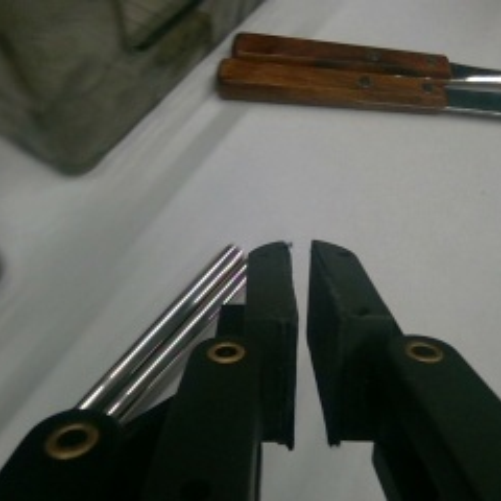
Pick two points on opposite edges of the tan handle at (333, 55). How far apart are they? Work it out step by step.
Real size ~ 9.5 cm
Edges: (235, 45), (448, 68)
Size in the image = sqrt((448 - 235)**2 + (68 - 45)**2) = 214 px
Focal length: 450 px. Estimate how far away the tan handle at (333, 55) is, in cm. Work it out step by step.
Depth = focal length * real size / size in the image = 450 * 9.5 / 214 = 20.0 cm
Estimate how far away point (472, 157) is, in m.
0.191
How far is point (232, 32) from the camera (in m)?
0.210
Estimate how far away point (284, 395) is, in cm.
7.3
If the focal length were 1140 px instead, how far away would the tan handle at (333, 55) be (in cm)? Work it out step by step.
Depth = focal length * real size / size in the image = 1140 * 9.5 / 214 = 50.6 cm
